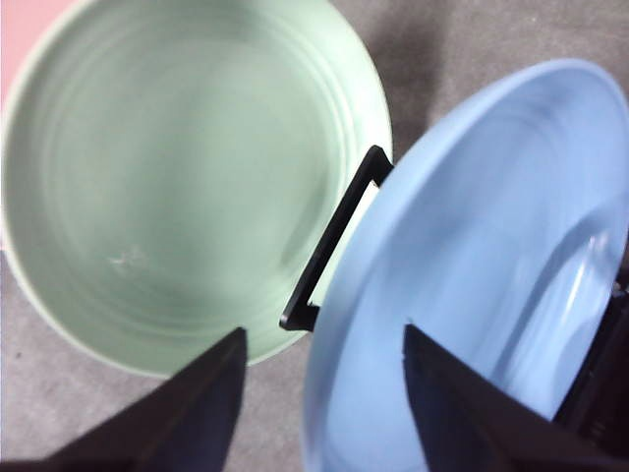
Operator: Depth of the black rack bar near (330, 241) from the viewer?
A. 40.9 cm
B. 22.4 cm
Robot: B.
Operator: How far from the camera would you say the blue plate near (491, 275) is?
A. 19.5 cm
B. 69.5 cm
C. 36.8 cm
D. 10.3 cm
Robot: A.
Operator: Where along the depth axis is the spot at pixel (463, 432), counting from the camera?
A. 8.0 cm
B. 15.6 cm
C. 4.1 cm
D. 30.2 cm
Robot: A.
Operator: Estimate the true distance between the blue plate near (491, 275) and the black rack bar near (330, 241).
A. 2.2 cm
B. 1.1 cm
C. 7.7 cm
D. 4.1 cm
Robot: C.
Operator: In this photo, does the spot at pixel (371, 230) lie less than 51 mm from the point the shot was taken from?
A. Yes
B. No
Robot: B.
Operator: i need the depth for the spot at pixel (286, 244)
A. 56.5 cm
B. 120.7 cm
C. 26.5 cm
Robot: C.
